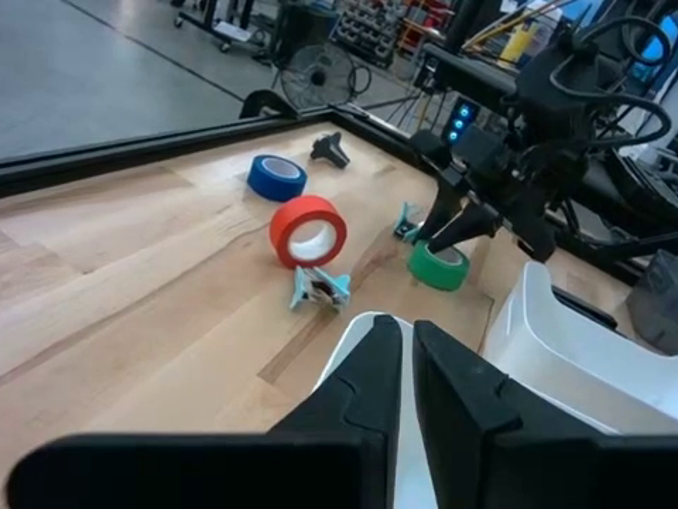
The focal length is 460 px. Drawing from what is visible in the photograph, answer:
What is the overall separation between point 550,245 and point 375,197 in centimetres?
22.9

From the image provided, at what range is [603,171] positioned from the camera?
1054 millimetres

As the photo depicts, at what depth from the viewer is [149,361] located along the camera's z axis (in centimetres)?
27.0

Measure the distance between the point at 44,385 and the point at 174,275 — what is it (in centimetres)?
11.1

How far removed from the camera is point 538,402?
0.064 metres

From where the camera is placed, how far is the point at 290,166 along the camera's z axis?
502 millimetres

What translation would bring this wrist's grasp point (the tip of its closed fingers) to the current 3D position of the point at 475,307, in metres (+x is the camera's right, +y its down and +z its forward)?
(0.120, 0.033, 0.341)

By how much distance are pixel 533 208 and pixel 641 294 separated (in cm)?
30.7

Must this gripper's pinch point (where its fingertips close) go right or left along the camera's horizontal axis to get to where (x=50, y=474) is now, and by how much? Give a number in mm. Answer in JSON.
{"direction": "left", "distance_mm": 39}

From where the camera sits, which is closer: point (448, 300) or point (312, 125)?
point (448, 300)

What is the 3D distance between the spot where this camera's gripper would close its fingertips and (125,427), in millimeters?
189

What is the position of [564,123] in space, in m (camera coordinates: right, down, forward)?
(0.198, -0.115, 0.391)

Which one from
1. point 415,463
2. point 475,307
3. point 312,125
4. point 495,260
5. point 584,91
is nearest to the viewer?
point 415,463

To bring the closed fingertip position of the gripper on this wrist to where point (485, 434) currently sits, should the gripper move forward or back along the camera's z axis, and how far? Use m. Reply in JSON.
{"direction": "back", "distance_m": 0.051}

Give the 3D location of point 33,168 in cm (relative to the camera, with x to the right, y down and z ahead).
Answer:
(-23.1, -6.5, 35.7)

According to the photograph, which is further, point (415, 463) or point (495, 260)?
point (495, 260)

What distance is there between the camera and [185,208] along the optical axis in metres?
0.398

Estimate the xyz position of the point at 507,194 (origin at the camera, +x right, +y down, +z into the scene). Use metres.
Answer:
(0.163, -0.058, 0.432)

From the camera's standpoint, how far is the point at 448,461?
7.4 centimetres

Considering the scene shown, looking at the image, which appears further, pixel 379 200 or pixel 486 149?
pixel 379 200

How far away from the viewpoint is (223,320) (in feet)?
1.027

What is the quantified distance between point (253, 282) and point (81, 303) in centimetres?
11.5

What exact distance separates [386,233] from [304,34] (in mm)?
3177

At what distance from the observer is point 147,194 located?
1.298ft

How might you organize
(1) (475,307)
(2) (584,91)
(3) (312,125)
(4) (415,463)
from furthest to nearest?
(3) (312,125) > (1) (475,307) > (2) (584,91) > (4) (415,463)

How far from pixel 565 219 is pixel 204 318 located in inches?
25.89

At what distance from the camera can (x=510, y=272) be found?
550 mm
